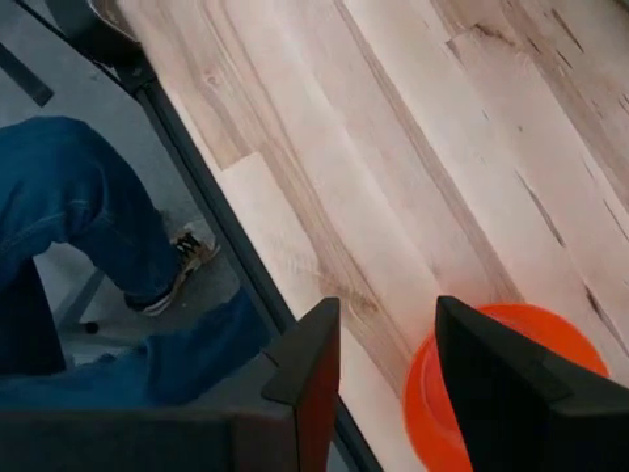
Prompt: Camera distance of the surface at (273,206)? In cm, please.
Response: 30.0 cm.

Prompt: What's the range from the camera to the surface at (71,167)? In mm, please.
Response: 672 mm.

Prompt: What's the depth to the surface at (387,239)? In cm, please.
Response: 28.8 cm.

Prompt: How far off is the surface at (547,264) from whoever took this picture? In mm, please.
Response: 272 mm.

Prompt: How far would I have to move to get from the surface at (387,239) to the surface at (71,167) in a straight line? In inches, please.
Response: 22.7 in.

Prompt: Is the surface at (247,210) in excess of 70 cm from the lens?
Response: Nope.

